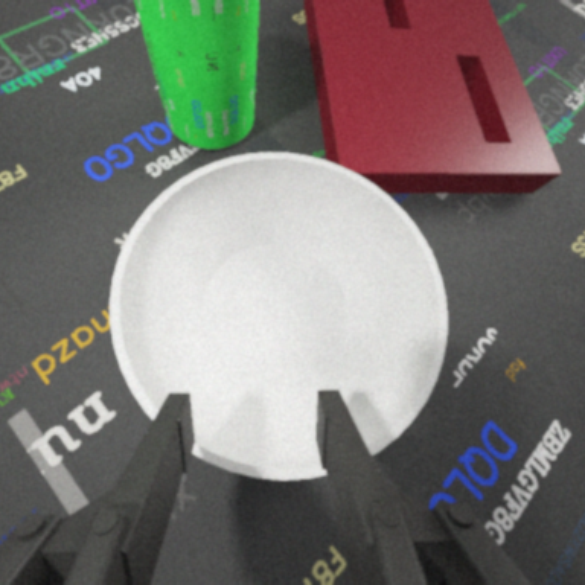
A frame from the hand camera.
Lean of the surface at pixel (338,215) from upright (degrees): 38
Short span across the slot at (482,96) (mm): 22
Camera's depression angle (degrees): 70
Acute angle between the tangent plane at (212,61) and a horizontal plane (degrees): 90
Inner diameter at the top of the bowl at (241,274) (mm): 159
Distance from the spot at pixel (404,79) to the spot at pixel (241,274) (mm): 202
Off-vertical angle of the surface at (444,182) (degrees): 0
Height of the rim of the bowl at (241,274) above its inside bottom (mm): 44
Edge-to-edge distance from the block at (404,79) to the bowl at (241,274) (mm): 24
